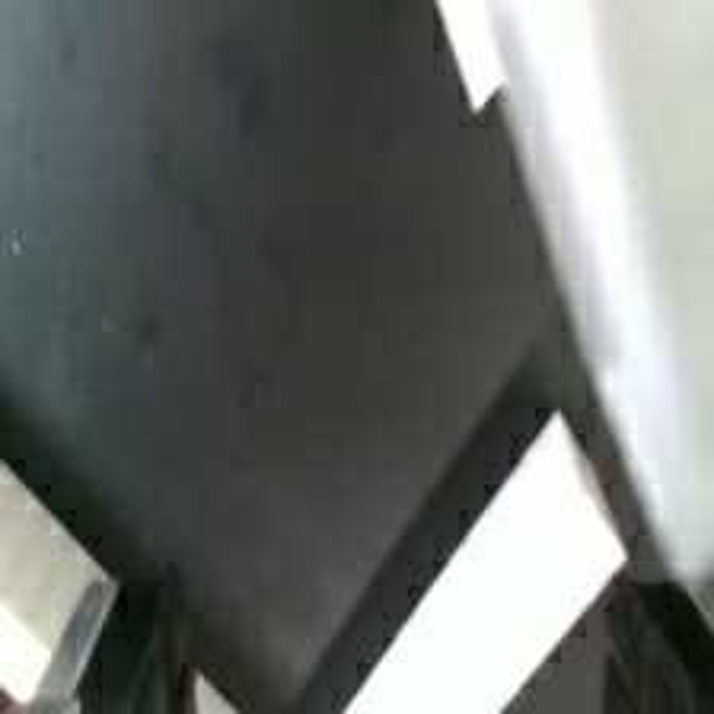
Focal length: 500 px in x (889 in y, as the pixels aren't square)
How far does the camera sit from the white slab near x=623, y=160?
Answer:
6.4 in
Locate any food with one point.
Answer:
food not visible
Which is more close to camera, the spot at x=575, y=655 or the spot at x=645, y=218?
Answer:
the spot at x=645, y=218
